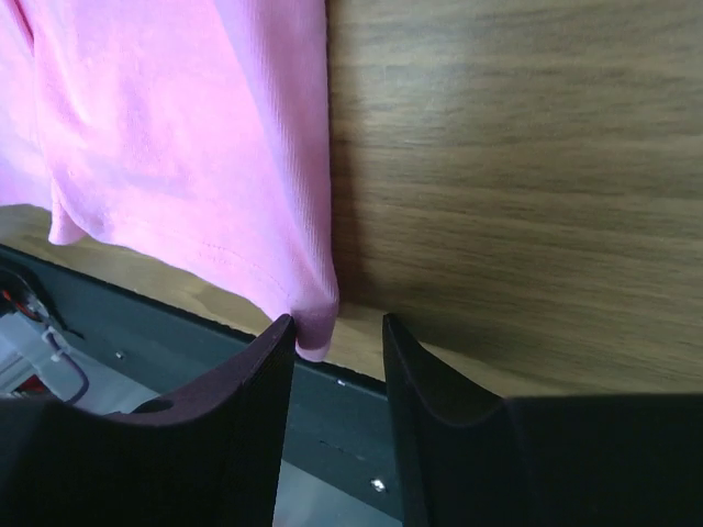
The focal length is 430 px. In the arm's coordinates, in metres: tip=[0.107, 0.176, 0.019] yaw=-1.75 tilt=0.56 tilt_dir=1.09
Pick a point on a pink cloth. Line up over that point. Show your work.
Pink cloth: pixel (165, 121)
Going straight down, the gripper lands at: (336, 322)
Gap right in the picture ≈ -0.065 m
Gap up in the picture ≈ 0.057 m
Picture right, in the arm's axes = (cos(yaw), sin(yaw)) = (cos(-1.75), sin(-1.75)) = (-0.178, -0.984)
Picture up, in the arm's axes = (-sin(yaw), cos(yaw)) = (0.984, -0.178)
Move = gap right × picture right + gap up × picture up = -0.065 × (-0.178, -0.984) + 0.057 × (0.984, -0.178) = (0.068, 0.054) m
New position = tip + move = (0.107, 0.176) + (0.068, 0.054) = (0.175, 0.230) m
Distance to move = √(0.068² + 0.054²) = 0.087 m
Lined up before moving (within 0.02 m)? 0.087 ≥ 0.02, so no
